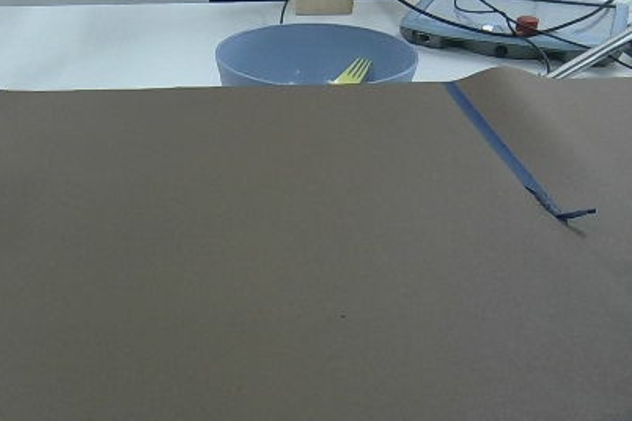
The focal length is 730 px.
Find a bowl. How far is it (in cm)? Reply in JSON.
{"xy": [280, 54], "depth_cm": 78.2}
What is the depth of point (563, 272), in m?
0.389
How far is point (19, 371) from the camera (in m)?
0.326
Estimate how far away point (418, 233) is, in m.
0.421
